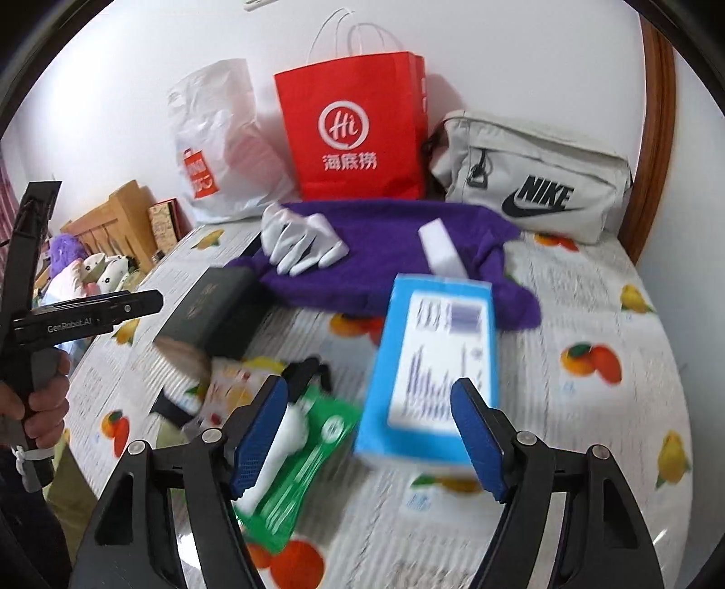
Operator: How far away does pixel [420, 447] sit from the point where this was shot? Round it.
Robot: ~6 in
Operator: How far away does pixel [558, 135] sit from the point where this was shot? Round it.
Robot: ~12 in
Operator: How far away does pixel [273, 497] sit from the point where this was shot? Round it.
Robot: ~6 in
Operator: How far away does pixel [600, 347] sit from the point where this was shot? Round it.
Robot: ~9 in
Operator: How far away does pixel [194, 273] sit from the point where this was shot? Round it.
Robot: ~16 in
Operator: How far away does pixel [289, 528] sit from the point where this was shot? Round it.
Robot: ~5 in
